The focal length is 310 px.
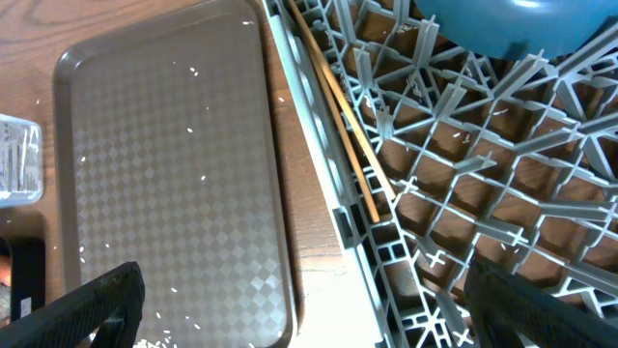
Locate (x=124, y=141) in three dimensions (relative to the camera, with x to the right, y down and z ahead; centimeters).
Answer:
(-23.0, -3.8, 39.4)

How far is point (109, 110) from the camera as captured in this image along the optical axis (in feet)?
1.323

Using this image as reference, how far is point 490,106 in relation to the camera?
0.279 meters

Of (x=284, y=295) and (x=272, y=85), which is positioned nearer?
(x=284, y=295)

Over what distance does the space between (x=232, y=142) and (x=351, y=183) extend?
0.147 meters

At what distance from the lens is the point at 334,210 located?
0.738 ft

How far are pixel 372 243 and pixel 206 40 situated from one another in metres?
0.300

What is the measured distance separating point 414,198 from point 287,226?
133 millimetres

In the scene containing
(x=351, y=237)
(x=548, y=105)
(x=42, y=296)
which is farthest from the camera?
(x=42, y=296)

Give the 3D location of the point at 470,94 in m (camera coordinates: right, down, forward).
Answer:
(0.153, -0.072, 0.290)

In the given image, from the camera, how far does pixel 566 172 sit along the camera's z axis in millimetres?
255

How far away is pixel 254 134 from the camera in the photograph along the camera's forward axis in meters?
0.349

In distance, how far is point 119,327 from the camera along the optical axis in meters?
0.081

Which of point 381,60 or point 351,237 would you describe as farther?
point 381,60

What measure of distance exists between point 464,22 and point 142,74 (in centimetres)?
36.5

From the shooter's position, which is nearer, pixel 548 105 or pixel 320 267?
pixel 548 105

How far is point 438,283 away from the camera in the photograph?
0.956ft

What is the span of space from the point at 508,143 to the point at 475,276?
0.235m

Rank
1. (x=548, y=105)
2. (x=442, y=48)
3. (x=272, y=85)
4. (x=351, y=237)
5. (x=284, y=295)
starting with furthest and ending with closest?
(x=272, y=85) > (x=284, y=295) > (x=442, y=48) > (x=548, y=105) > (x=351, y=237)

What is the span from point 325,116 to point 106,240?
0.317m

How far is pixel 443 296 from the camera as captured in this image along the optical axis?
0.278m

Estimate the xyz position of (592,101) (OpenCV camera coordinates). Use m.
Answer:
(0.246, -0.061, 0.267)

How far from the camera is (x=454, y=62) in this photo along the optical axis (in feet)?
0.961
